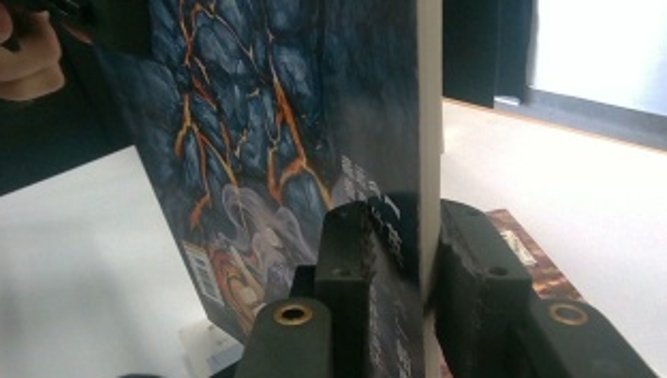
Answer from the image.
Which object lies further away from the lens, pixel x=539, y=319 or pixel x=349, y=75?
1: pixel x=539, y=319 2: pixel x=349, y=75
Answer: 2
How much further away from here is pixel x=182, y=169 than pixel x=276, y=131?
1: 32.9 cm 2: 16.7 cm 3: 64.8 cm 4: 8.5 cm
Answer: 4
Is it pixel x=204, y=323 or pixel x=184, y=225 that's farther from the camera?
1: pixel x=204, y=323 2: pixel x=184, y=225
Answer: 1
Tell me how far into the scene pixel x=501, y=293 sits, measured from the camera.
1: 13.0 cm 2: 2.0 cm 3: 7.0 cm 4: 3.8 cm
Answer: 3
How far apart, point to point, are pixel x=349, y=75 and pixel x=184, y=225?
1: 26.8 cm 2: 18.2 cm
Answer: 2
